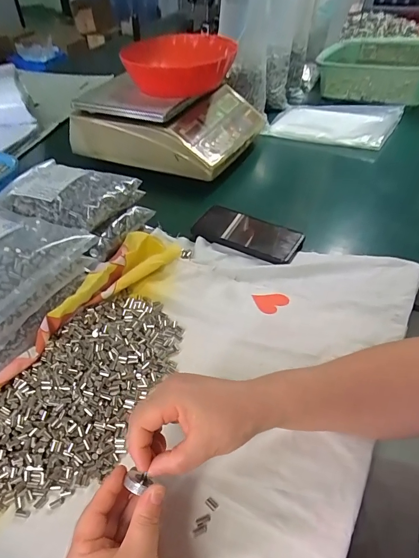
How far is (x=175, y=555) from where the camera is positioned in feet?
0.745

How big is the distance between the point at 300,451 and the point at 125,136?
64.1 cm

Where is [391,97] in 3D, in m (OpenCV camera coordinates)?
(0.398, -0.364, 0.984)

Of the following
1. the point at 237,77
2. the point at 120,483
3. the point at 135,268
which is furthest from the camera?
the point at 237,77

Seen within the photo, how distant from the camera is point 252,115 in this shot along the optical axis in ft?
2.852

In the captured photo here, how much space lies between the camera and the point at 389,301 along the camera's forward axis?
1.567ft

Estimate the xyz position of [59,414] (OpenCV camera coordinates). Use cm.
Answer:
(-15.1, 13.7, 31.2)

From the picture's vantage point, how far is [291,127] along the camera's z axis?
0.928 meters

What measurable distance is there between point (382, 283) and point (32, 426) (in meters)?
0.471

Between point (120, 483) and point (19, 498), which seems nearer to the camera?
point (120, 483)

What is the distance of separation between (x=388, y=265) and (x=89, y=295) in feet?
1.336

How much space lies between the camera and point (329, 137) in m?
0.879

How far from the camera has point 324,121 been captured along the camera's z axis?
93.5cm

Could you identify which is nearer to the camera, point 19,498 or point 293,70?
point 19,498

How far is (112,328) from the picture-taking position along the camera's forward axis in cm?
42.1

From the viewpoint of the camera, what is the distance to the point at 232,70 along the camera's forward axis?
92.1 cm

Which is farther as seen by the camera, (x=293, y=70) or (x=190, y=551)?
(x=293, y=70)

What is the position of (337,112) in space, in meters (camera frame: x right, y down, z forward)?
(0.275, -0.329, 0.953)

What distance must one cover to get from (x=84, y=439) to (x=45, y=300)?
0.181m

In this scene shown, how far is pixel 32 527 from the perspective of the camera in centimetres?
24.2

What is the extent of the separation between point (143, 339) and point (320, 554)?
0.286m

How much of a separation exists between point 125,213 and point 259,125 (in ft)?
1.452

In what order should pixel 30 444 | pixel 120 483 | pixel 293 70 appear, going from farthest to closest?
pixel 293 70
pixel 30 444
pixel 120 483
